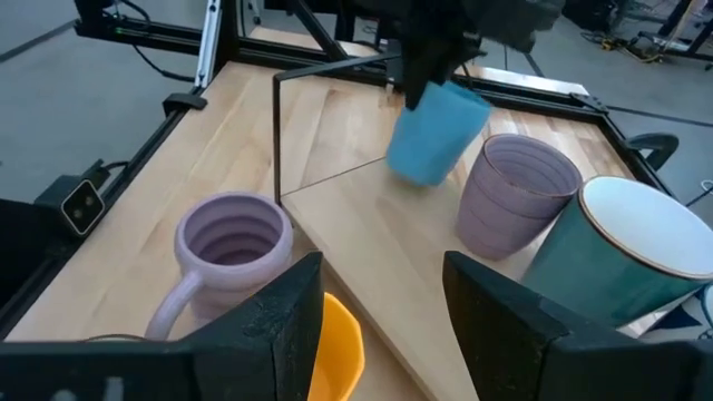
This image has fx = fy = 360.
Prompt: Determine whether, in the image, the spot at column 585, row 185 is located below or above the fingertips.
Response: The spot at column 585, row 185 appears above the fingertips in the image.

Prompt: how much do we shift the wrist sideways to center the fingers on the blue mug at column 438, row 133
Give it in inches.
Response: Roughly 2.8 in right for the blue mug at column 438, row 133.

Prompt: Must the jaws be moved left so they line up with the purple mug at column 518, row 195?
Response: nope

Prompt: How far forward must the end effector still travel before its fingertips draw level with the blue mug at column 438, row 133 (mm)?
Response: 264 mm in the pointing direction.

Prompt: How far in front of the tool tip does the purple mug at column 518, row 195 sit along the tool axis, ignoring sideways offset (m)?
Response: 0.181 m from the fingertips.

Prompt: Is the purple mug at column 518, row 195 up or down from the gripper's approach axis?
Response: For pointing at the purple mug at column 518, row 195, the required vertical shift in the tool frame is down.

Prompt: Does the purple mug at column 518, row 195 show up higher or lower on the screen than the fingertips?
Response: In the frame, the purple mug at column 518, row 195 appears higher than the fingertips.

